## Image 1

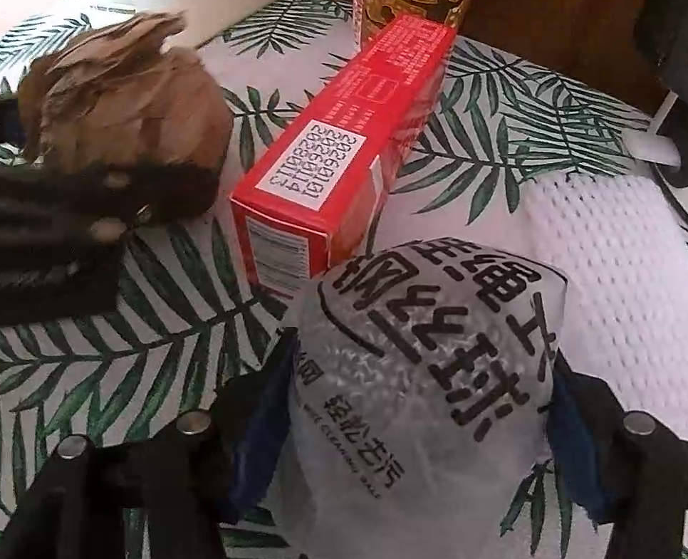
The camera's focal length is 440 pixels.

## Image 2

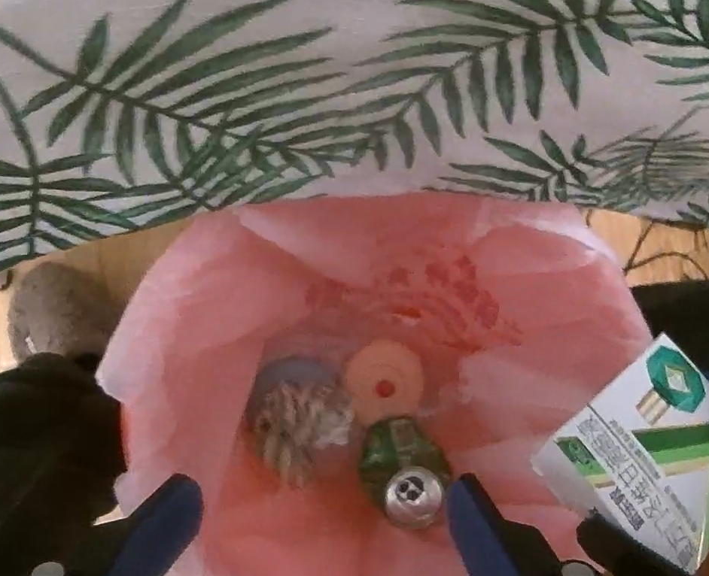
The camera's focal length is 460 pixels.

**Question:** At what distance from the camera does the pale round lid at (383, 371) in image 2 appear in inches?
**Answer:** The pale round lid at (383, 371) in image 2 appears at a camera distance of 17.2 in.

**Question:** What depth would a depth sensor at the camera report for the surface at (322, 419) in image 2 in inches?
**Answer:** Seen from the camera, the surface at (322, 419) in image 2 lies at a depth of 16.5 in.

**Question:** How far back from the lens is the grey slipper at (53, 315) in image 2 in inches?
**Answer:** Seen from the camera, the grey slipper at (53, 315) in image 2 lies at a depth of 15.6 in.

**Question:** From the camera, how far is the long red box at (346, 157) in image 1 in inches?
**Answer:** The depth of the long red box at (346, 157) in image 1 is 4.7 in.

